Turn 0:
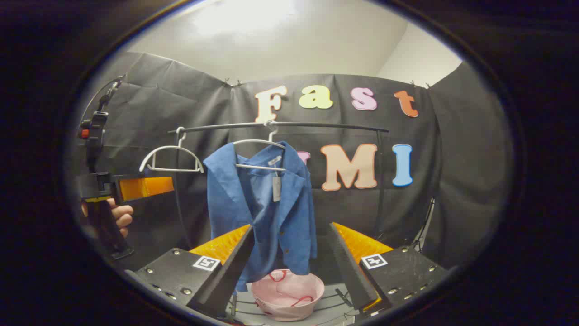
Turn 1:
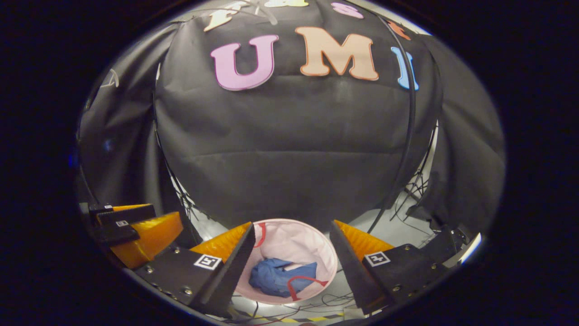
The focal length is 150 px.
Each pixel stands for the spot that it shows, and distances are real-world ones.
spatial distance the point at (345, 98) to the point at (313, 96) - 0.128 meters.
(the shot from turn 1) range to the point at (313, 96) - 0.468 meters.
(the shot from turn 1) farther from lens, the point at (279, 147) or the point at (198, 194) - The point at (198, 194).
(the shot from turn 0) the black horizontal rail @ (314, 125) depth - 0.504 meters.
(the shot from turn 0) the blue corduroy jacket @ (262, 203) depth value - 0.439 meters.
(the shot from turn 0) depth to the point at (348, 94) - 0.867 meters.
